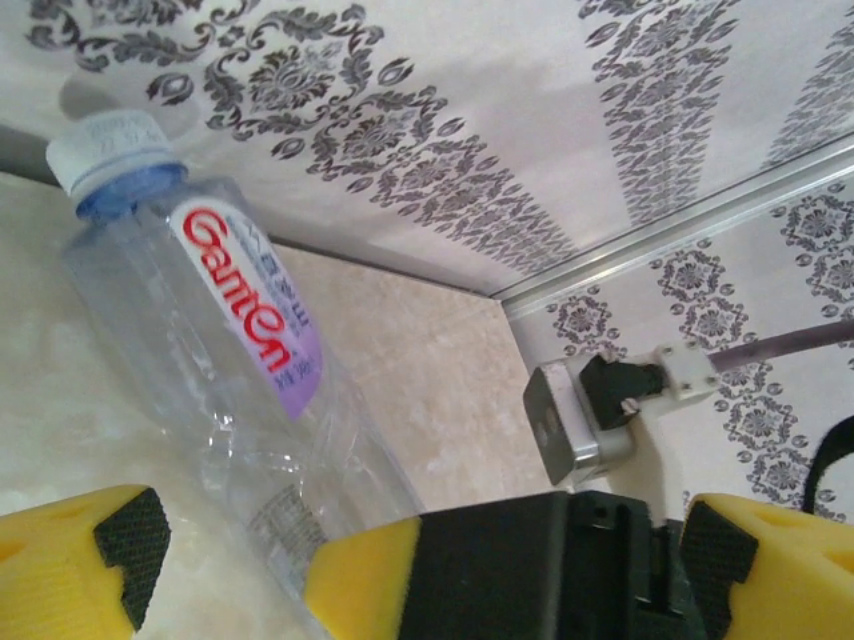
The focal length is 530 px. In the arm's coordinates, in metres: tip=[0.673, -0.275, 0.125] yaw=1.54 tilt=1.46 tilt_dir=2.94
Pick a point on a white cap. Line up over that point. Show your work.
White cap: pixel (96, 152)
Spot straight below the gripper: (89, 631)
Gap right in the image ≈ -0.078 m
Gap up in the image ≈ 0.089 m
Image right, in the arm's axes = (cos(yaw), sin(yaw)) = (cos(1.54), sin(1.54)) = (0.031, 1.000)
Image up, in the arm's axes = (-sin(yaw), cos(yaw)) = (-1.000, 0.031)
Move = gap right · image right + gap up · image up = -0.078 · (0.031, 1.000) + 0.089 · (-1.000, 0.031) = (-0.091, -0.075) m
New position = tip + move = (0.673, -0.275) + (-0.091, -0.075) = (0.582, -0.350) m
Distance to move = √((-0.091)² + (-0.075)²) = 0.118 m
Lined up to begin with (within 0.02 m)? 0.118 ≥ 0.02, so no
